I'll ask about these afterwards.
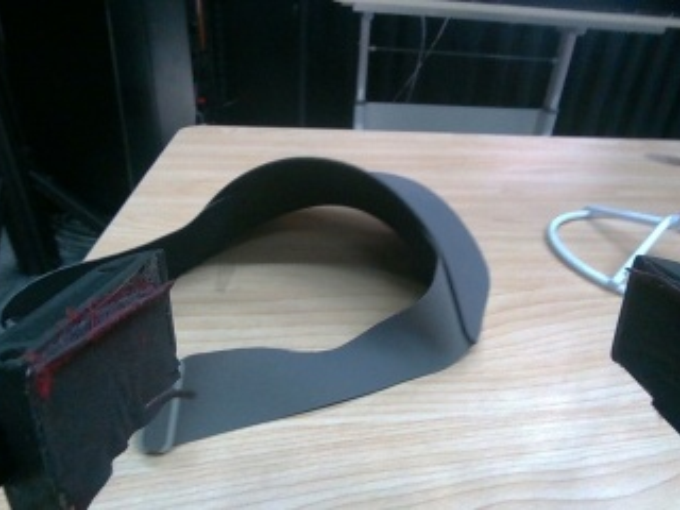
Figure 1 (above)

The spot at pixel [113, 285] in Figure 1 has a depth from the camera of 75 mm.
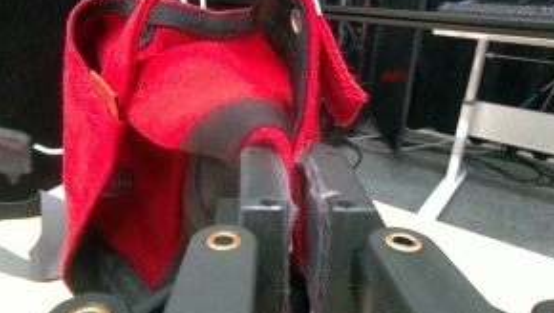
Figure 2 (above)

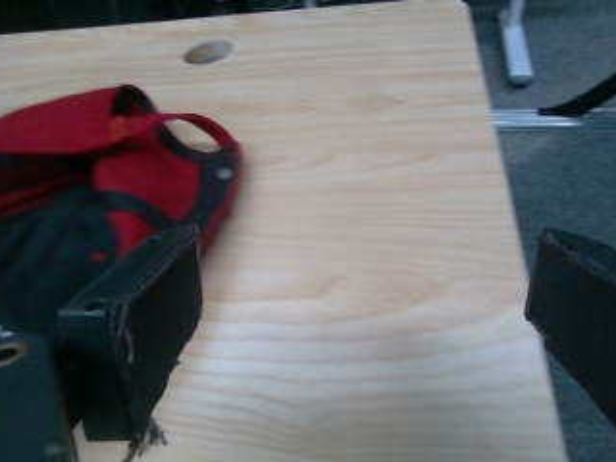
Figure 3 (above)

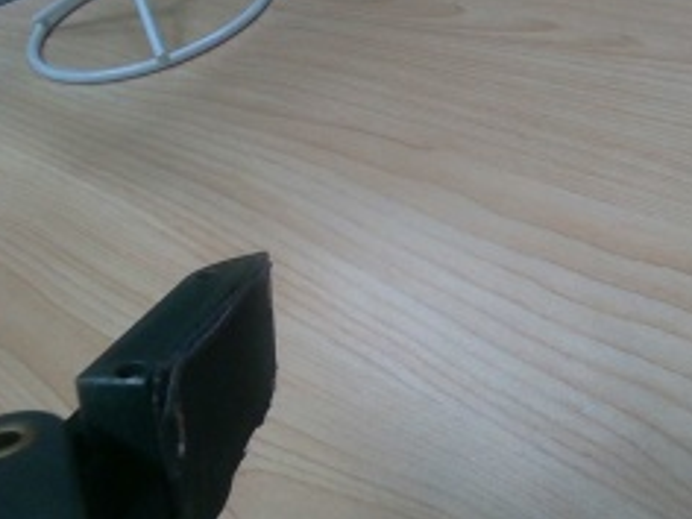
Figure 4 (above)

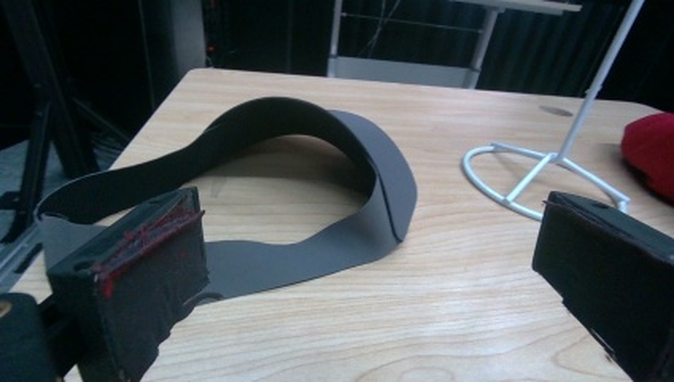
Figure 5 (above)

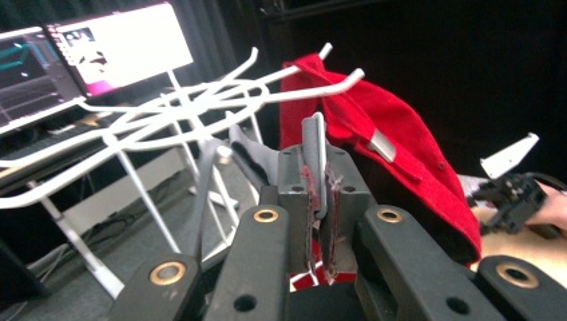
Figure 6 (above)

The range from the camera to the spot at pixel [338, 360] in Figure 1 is 198 mm.
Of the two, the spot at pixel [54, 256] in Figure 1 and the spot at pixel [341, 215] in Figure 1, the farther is the spot at pixel [54, 256] in Figure 1.
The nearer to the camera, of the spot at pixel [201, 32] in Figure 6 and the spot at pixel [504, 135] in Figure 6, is the spot at pixel [504, 135] in Figure 6.
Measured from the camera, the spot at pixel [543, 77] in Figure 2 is 1784 mm away.
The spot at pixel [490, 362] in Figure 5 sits 159 mm from the camera.
